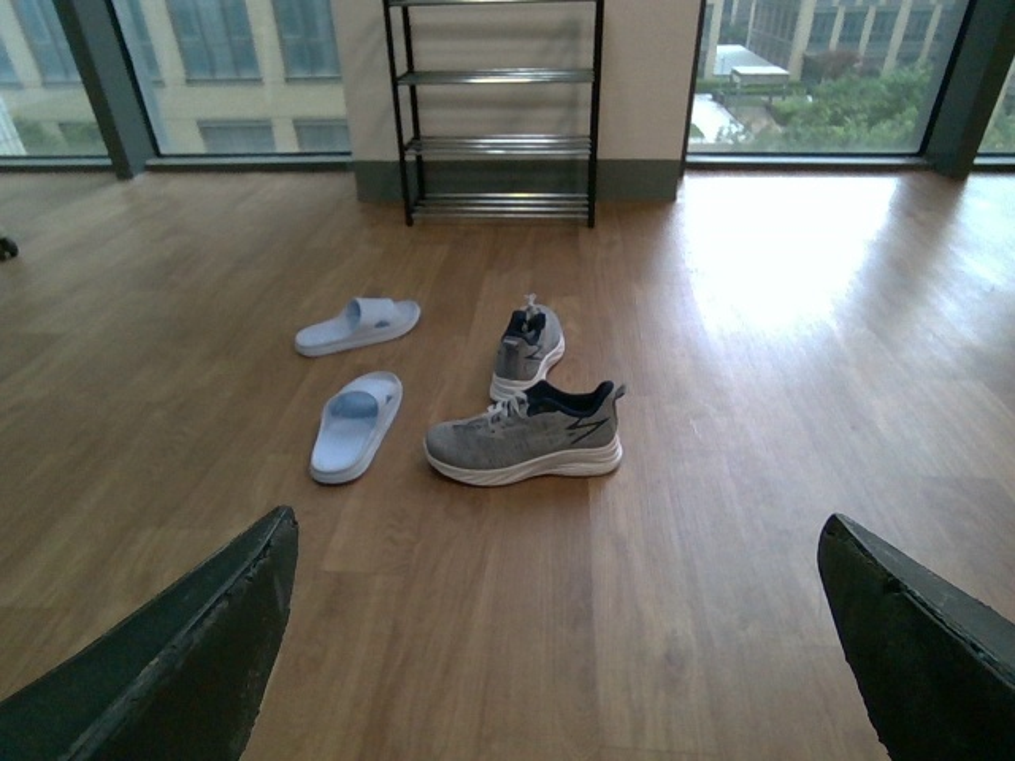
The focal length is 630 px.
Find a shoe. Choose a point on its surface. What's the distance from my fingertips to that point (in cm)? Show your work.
Where the fingertips would meet: at (557, 529), depth ≈ 10.0 cm
Shoe: at (547, 432), depth ≈ 81.9 cm
Forward = object depth − fingertip depth = 81.9 − 10.0 = 71.9 cm
Right of the fingertips ≈ 4.4 cm
Down from the fingertips ≈ 3.4 cm
Straight-line distance = √(forward² + right² + down²) = √(71.9² + 4.4² + 3.4²) = 72.1 cm
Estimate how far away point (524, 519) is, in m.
0.77
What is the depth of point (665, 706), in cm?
57.6
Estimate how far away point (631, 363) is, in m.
1.07
